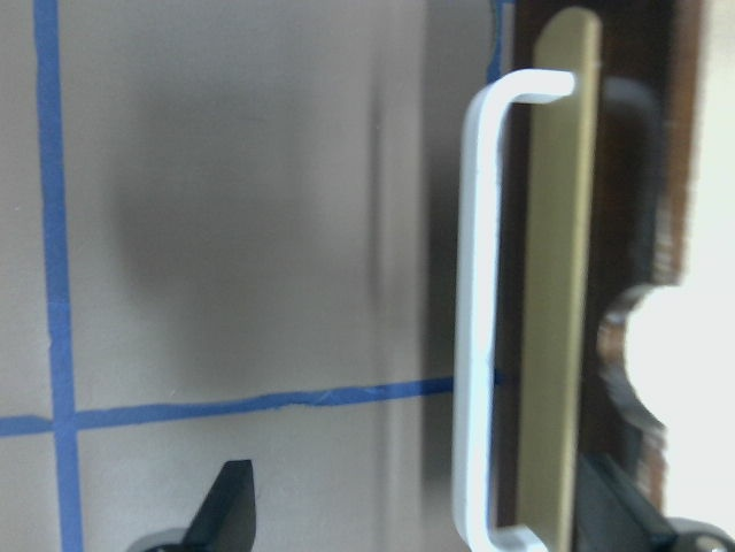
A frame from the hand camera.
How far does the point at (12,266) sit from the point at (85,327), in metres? Straight line: 0.046 m.
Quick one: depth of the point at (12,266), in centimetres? Close to 26.8 cm.
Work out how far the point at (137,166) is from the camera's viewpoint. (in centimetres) Its depth is about 28.5 cm.
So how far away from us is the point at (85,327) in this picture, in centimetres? I'd say 28.3 cm.
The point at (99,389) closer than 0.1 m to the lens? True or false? False
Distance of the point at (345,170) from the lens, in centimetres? 32.4 cm, roughly.
